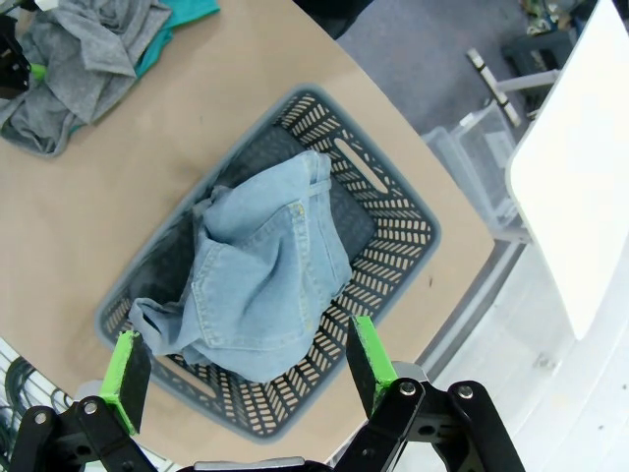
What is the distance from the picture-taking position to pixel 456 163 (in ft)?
4.699

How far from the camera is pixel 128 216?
37.3cm

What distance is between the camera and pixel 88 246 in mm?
360

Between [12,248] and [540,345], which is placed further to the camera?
[540,345]

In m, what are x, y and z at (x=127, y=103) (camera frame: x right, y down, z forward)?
(-0.220, -0.165, 0.356)

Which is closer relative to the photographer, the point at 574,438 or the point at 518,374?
the point at 574,438

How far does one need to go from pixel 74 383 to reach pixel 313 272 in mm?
347

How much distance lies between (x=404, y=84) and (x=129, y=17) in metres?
1.330

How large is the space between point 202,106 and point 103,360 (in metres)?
0.336

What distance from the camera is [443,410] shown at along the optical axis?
0.091 m

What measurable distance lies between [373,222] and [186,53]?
32.6cm

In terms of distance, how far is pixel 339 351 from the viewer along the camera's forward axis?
355mm

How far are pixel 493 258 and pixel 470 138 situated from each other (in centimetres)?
62.3

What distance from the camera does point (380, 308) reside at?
356mm

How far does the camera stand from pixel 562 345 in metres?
1.167

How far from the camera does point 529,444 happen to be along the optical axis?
39.56 inches

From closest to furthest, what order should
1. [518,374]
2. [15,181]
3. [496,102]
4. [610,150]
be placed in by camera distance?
[15,181]
[610,150]
[518,374]
[496,102]

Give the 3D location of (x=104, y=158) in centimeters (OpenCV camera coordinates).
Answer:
(-24.3, -9.9, 35.6)

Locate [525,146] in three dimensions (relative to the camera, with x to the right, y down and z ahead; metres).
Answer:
(0.401, -0.187, 0.579)

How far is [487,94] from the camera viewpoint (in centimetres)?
157.1

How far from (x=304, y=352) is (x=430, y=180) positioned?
316mm

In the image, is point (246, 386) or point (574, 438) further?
point (574, 438)

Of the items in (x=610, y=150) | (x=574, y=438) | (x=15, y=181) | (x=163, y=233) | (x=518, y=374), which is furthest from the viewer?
(x=518, y=374)
